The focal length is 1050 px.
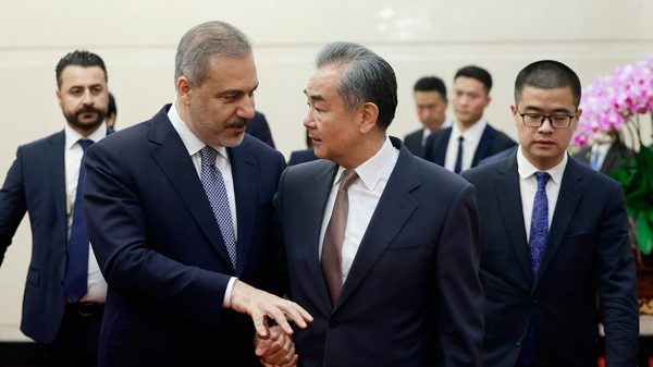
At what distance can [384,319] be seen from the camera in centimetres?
296

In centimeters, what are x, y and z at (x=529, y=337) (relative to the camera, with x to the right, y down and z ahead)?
(72, 54, 370)

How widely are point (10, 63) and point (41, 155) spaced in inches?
124

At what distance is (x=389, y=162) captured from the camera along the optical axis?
311 centimetres

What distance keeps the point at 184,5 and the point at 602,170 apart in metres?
3.16

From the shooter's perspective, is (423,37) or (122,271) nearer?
(122,271)

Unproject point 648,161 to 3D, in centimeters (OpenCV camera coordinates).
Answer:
(147, -10, 480)

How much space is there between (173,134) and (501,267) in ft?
4.25

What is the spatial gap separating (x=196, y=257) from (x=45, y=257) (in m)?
1.56

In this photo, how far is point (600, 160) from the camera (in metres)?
5.97

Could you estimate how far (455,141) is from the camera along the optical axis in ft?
22.9

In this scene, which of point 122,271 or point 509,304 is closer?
point 122,271

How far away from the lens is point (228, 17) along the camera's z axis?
7312 mm

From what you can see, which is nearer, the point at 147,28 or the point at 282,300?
the point at 282,300

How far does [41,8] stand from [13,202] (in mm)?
3315

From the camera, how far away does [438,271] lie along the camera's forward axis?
2.94 metres

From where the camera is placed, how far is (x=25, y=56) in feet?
24.2

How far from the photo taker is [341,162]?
3.08 metres

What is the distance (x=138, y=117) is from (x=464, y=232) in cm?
470

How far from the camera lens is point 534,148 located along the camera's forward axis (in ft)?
12.4

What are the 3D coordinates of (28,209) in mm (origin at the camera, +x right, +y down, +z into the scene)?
(-1263, 111, 4445)

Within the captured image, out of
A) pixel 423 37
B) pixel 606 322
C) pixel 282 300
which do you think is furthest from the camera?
pixel 423 37

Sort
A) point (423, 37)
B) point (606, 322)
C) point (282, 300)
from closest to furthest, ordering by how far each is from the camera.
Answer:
point (282, 300)
point (606, 322)
point (423, 37)
